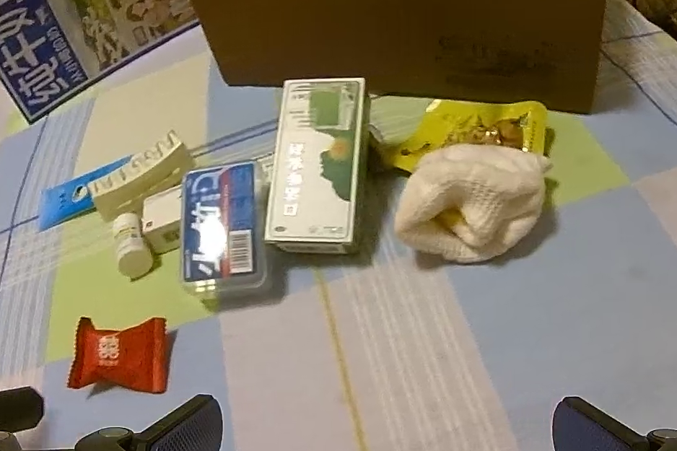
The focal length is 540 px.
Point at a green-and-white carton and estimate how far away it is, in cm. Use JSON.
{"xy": [318, 167], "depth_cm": 33.6}
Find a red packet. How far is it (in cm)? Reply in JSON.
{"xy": [120, 356], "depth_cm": 30.9}
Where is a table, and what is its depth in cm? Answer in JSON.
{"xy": [460, 385], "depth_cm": 29.0}
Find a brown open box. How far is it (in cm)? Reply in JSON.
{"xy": [411, 25], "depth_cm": 38.1}
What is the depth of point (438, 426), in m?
0.28
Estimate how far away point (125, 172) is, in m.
0.39
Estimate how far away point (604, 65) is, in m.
0.44
